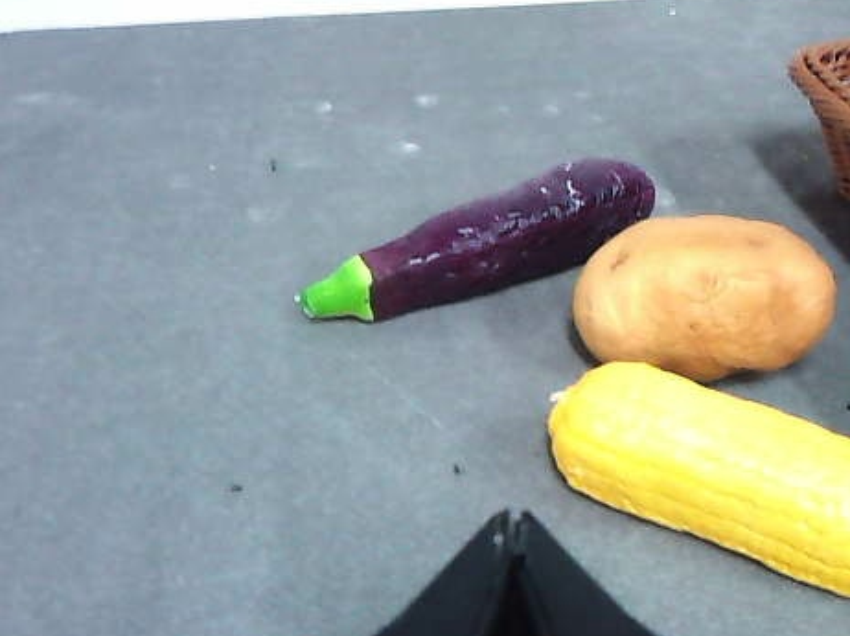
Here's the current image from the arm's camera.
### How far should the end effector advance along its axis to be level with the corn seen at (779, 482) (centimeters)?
9.0 cm ahead.

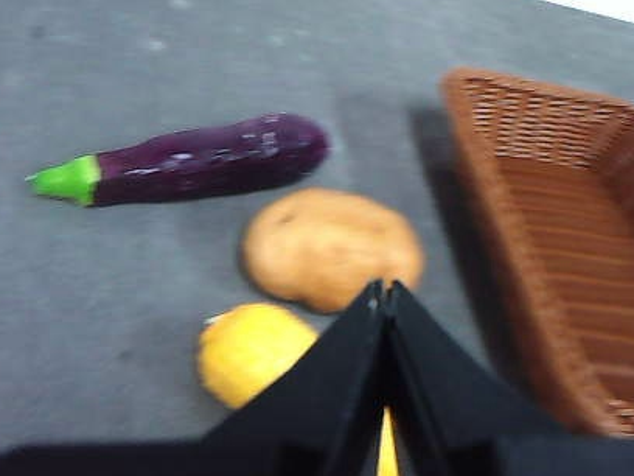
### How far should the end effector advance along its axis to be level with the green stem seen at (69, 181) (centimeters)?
22.1 cm ahead.

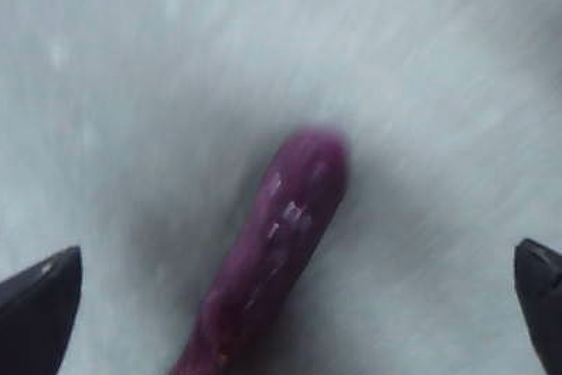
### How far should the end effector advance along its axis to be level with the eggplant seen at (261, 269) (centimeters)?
15.2 cm ahead.

